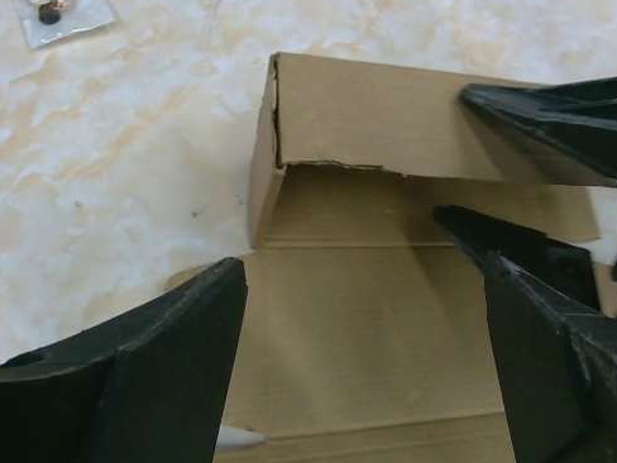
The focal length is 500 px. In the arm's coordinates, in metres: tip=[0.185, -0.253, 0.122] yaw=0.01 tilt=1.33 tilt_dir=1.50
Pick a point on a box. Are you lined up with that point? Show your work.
Box: at (366, 375)
Going straight down, the gripper lands at: (302, 336)
Error right in the image ≈ 0.033 m
Error up in the image ≈ -0.017 m
Image right, in the arm's axes = (cos(yaw), sin(yaw)) = (cos(0.01), sin(0.01)) = (1.000, 0.010)
Image up, in the arm's axes = (-sin(yaw), cos(yaw)) = (-0.010, 1.000)
Move = error right * image right + error up * image up = 0.033 * (1.000, 0.010) + (-0.017) * (-0.010, 1.000) = (0.033, -0.017) m
Target = tip + move = (0.185, -0.253) + (0.033, -0.017) = (0.218, -0.270) m
Distance to move = sqrt(0.033^2 + (-0.017)^2) = 0.037 m
Lined up (within 0.02 m)? 0.037 >= 0.02, so no
